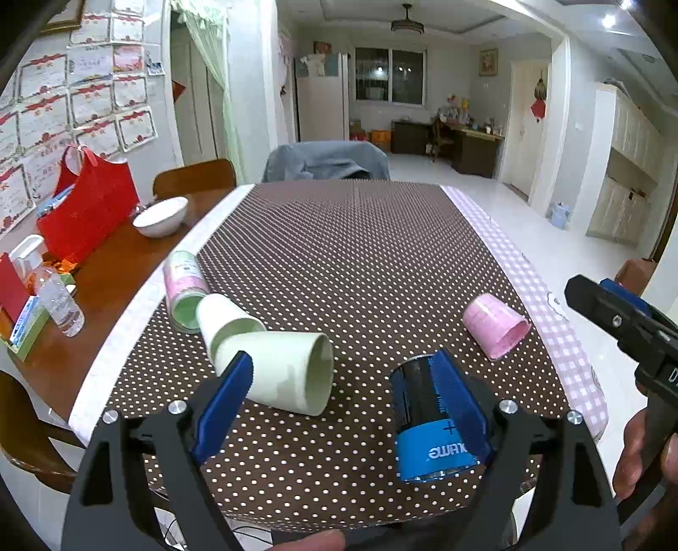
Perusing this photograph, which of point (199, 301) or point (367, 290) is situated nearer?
point (199, 301)

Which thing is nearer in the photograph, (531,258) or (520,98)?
(531,258)

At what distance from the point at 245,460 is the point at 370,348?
194 millimetres

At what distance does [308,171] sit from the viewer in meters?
0.972

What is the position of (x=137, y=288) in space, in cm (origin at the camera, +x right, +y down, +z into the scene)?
(-40.7, 0.9, 40.5)

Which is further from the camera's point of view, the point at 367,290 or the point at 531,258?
the point at 531,258

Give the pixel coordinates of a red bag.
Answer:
(87,208)

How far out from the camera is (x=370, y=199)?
2.142ft

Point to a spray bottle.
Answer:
(57,299)

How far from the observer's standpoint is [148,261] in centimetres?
47.4

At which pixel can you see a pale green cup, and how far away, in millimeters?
(280, 371), 203 millimeters

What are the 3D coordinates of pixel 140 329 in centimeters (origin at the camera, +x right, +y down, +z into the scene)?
(-31.7, 7.3, 32.0)

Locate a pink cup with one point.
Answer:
[496, 324]

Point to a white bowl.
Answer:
[161,216]

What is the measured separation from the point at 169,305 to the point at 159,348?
71mm

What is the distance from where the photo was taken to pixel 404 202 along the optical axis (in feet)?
2.096

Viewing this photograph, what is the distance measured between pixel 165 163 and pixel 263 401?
5.067 feet

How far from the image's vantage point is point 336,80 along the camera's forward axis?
2.836 meters

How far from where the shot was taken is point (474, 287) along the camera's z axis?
1.273 ft

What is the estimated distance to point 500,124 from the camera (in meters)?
2.907

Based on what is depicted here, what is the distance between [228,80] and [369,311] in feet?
8.101

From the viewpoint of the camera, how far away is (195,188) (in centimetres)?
90.6
